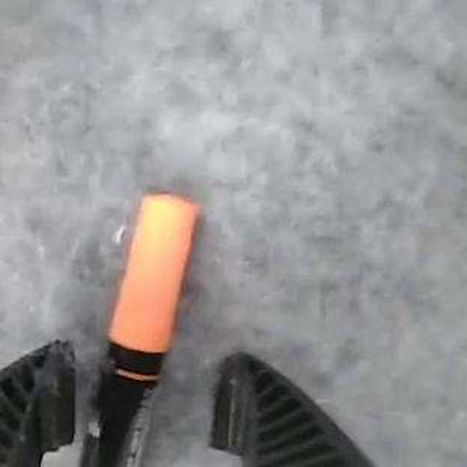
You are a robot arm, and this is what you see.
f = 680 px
Report the longest visible dimension of the orange-capped marker. [centimeters] Digits only.

2.7

Ignore everything else; how wide is the orange-capped marker? [centimeters] Digits only.

1.0

Depth estimate for the orange-capped marker, please. [centimeters] Digits only.

11.4

